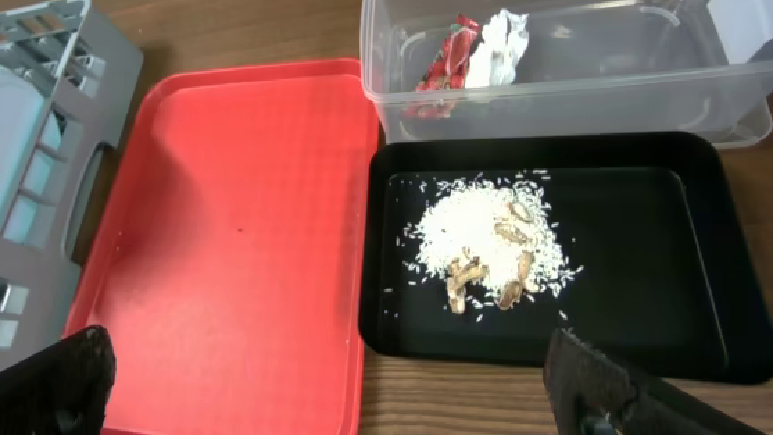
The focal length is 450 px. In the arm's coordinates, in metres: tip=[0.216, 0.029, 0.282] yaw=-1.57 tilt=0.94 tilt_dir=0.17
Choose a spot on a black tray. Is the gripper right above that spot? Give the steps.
Black tray: pixel (661, 302)
Spot straight below the gripper: (414, 403)
Gap right in the image ≈ 0.191 m
Gap up in the image ≈ 0.069 m
Image right, in the arm's axes = (cos(yaw), sin(yaw)) = (cos(-1.57), sin(-1.57)) = (0.001, -1.000)
Image up, in the arm's axes = (-sin(yaw), cos(yaw)) = (1.000, 0.001)
Move = gap right × image right + gap up × image up = 0.191 × (0.001, -1.000) + 0.069 × (1.000, 0.001) = (0.069, -0.191) m
Target = tip + move = (0.216, 0.029) + (0.069, -0.191) = (0.285, -0.162) m
Distance to move = √(0.069² + (-0.191)²) = 0.203 m
Lined up (within 0.02 m)? 0.203 ≥ 0.02, so no
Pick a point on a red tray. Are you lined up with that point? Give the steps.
Red tray: pixel (217, 289)
Spot straight below the gripper: (414, 403)
Gap right in the image ≈ -0.180 m
Gap up in the image ≈ 0.099 m
Image right, in the arm's axes = (cos(yaw), sin(yaw)) = (cos(-1.57), sin(-1.57)) = (0.001, -1.000)
Image up, in the arm's axes = (-sin(yaw), cos(yaw)) = (1.000, 0.001)
Move = gap right × image right + gap up × image up = -0.180 × (0.001, -1.000) + 0.099 × (1.000, 0.001) = (0.099, 0.180) m
Target = tip + move = (0.216, 0.029) + (0.099, 0.180) = (0.315, 0.209) m
Distance to move = √(0.099² + 0.180²) = 0.205 m
Lined up (within 0.02 m)? 0.205 ≥ 0.02, so no
